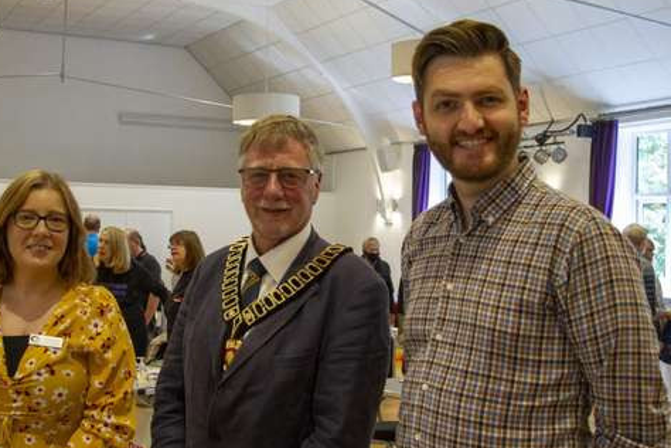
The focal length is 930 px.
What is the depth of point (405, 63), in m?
8.438
